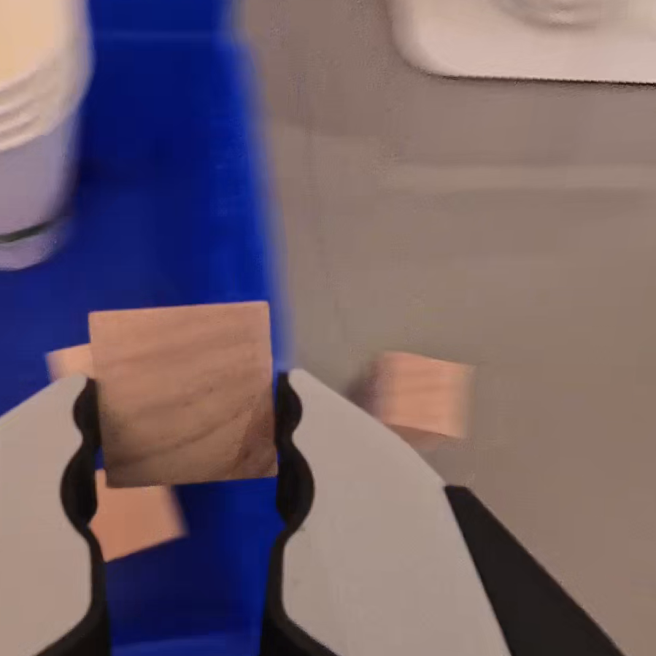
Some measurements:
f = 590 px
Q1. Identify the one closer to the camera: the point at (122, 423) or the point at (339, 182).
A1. point at (122, 423)

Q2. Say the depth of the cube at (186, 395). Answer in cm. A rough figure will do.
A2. 12

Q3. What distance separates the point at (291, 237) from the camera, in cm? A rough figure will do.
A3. 37

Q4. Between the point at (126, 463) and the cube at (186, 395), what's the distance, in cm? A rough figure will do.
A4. 2

